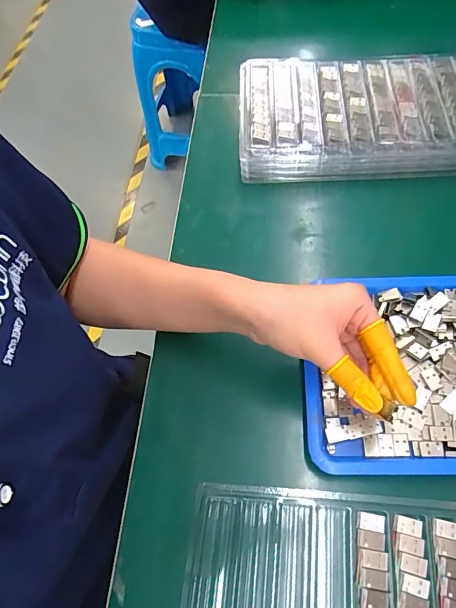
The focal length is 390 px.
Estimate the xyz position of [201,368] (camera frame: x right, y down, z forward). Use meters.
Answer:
(-0.022, 0.063, 0.374)

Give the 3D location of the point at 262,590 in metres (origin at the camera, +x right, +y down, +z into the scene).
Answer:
(0.027, 0.214, 0.274)

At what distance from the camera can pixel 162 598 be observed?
0.276 metres

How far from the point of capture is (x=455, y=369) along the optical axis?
0.311m

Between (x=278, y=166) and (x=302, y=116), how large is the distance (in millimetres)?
70

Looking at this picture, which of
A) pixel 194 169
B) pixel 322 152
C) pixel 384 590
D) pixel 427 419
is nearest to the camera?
pixel 384 590

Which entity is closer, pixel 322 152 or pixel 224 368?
pixel 224 368

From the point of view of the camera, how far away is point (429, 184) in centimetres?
44.4

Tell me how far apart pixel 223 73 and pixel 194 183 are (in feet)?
0.719

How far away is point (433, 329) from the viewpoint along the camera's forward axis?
328 millimetres

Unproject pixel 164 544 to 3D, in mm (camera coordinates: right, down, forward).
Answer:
(-47, 186, 293)

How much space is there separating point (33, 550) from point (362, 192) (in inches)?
17.47

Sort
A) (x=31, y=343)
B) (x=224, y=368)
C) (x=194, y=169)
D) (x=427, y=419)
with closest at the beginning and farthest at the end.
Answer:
(x=31, y=343) < (x=427, y=419) < (x=224, y=368) < (x=194, y=169)

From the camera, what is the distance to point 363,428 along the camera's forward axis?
0.305 metres

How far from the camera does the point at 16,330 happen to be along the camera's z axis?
0.723 ft

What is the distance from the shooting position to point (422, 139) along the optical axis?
0.433 meters

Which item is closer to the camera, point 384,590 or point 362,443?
point 384,590

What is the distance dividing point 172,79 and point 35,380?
1.834m

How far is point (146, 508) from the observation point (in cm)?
30.6

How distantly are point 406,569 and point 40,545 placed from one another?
0.240 metres

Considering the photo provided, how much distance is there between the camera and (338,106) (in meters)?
0.471

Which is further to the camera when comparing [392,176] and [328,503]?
[392,176]

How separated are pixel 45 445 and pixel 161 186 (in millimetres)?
1533
